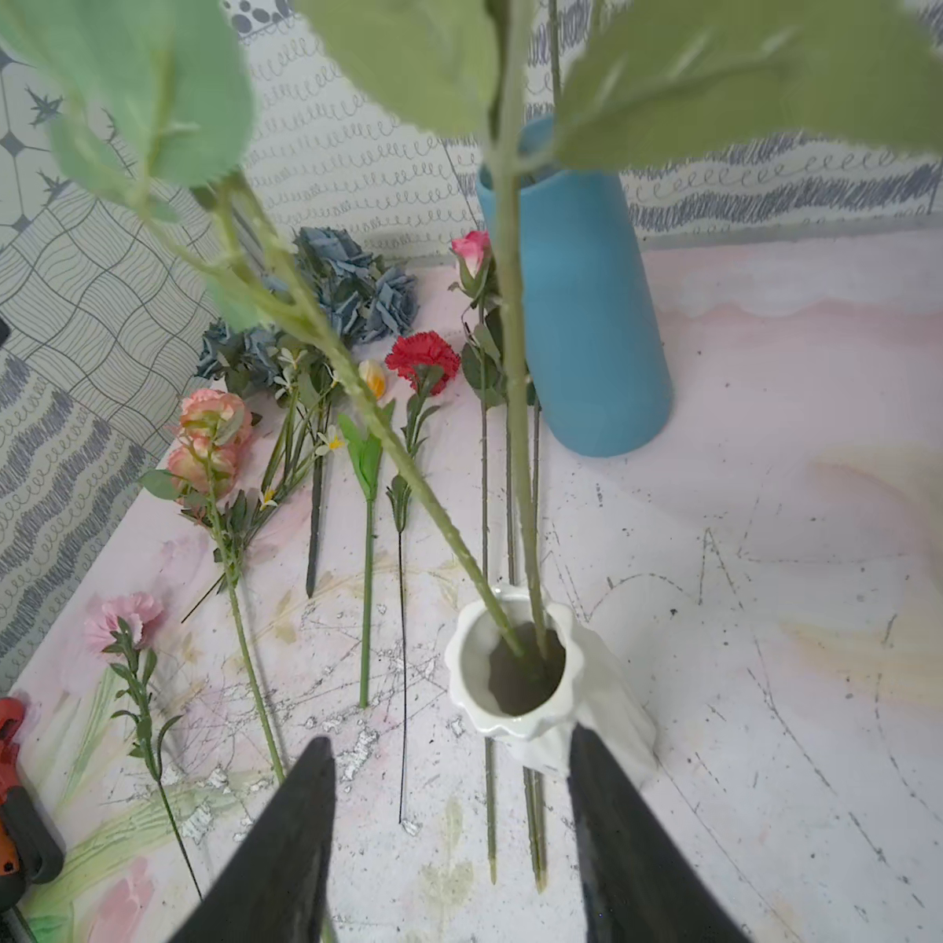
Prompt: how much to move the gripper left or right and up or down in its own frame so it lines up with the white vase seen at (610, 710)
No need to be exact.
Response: right: 0.06 m, down: 0.09 m

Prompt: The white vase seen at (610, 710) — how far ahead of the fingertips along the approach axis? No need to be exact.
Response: roughly 0.08 m

